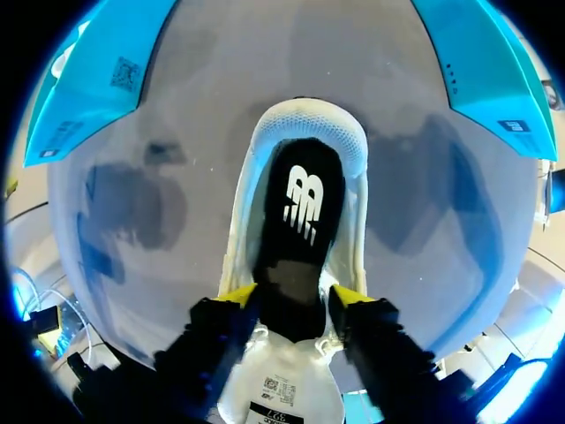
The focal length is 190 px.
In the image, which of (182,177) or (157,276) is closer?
(182,177)

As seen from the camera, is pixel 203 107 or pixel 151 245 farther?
pixel 151 245

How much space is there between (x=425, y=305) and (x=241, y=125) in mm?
368

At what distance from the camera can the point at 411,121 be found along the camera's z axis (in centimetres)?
15.9

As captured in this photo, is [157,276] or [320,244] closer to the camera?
[320,244]

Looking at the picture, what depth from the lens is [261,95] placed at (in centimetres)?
15.1

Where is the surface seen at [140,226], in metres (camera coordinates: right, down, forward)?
(-0.201, 0.012, 0.181)

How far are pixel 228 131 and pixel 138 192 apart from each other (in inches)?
5.57

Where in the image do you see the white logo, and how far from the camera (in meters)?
(300, 202), 0.141 meters

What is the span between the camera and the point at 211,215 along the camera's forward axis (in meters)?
0.181

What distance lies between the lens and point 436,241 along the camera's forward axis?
19.9cm

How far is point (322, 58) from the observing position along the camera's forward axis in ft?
0.460

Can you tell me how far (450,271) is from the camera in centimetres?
21.5

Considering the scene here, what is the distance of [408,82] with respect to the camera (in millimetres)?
145

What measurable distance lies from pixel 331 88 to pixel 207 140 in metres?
0.134

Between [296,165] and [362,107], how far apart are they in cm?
10.2

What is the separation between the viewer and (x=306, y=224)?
0.144 m

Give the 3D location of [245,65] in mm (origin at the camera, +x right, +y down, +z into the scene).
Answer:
(-51, -157, 140)
